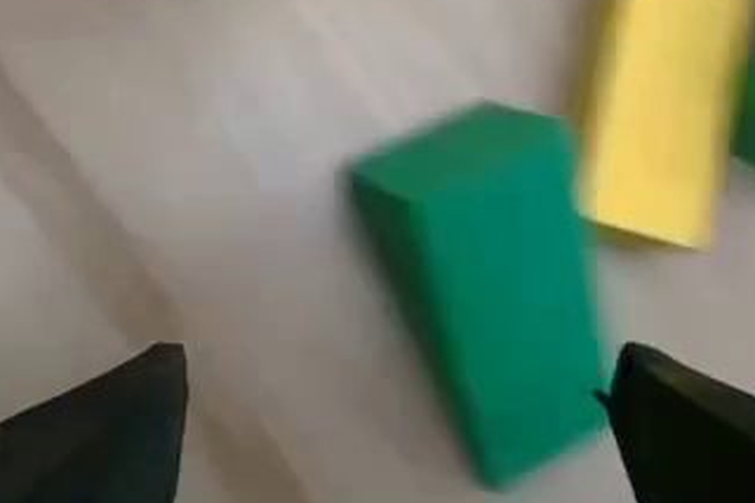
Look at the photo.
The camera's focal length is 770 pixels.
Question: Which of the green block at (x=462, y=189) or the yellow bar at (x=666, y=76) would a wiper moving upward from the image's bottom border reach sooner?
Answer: the green block

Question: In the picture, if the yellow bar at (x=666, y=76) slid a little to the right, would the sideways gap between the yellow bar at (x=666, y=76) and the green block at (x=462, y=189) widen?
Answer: yes

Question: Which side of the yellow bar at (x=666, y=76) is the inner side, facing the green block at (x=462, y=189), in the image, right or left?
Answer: left

